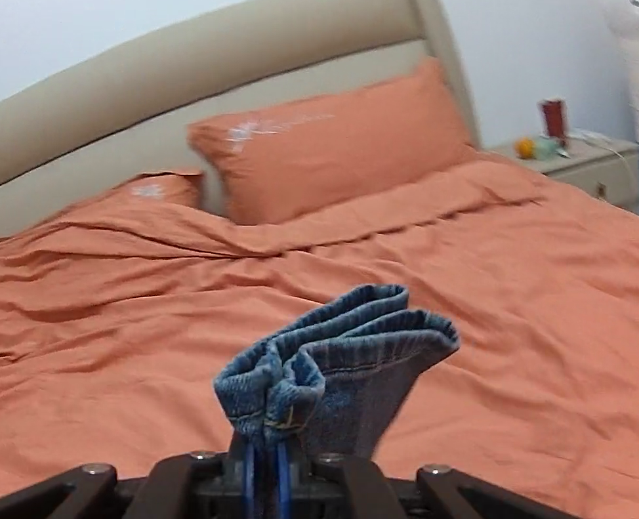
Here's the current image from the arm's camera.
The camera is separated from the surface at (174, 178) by 1.22 m.
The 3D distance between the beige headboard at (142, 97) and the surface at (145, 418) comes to 1.00 m.
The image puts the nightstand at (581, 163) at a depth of 1.30 m.
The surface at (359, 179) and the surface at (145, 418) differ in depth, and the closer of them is the surface at (145, 418).
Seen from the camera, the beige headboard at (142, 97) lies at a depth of 1.27 m.
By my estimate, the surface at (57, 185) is 1.25 m from the camera.
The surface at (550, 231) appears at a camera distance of 0.75 m.
